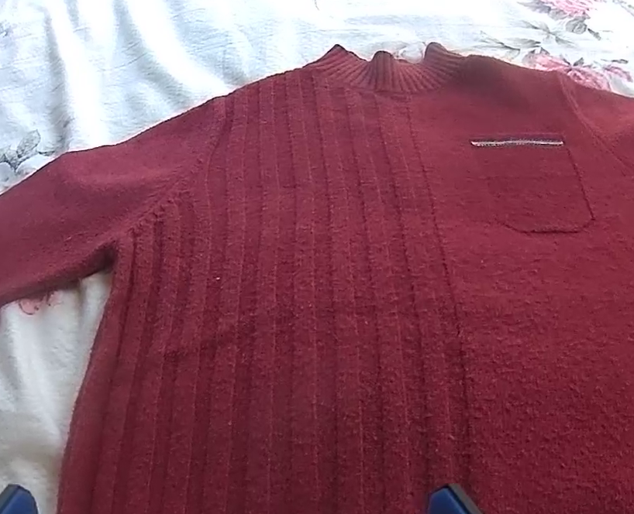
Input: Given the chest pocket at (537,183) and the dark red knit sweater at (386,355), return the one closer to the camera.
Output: dark red knit sweater
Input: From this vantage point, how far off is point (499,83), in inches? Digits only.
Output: 16
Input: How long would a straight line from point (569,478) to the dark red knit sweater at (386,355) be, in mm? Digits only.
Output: 125
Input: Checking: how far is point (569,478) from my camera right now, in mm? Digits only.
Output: 209
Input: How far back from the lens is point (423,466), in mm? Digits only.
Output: 220
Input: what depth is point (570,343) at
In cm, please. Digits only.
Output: 26
